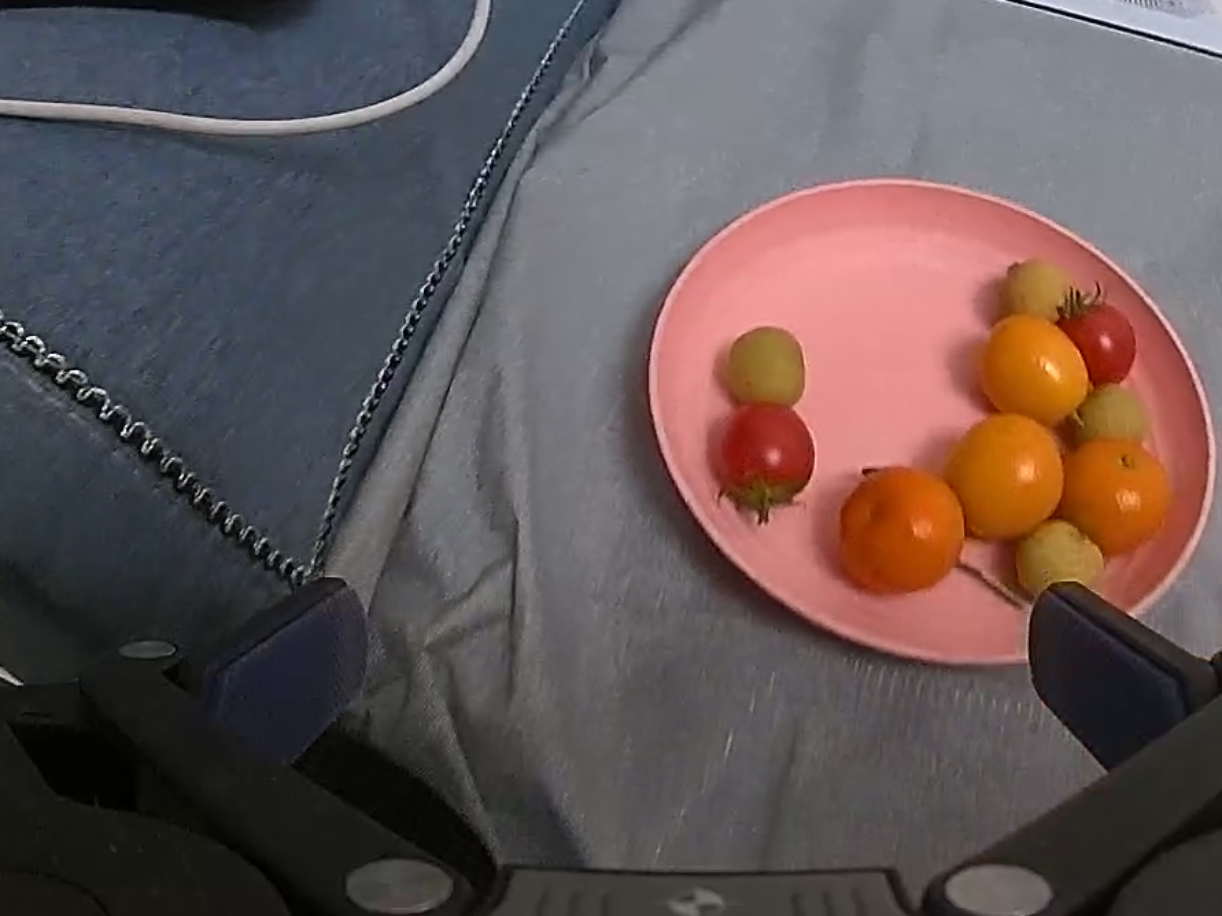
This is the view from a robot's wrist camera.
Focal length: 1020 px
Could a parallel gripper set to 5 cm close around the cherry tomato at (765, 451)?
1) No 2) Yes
2)
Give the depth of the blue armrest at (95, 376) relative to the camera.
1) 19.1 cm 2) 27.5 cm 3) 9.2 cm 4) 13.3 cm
1)
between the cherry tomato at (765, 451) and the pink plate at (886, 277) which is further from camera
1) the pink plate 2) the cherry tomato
1)
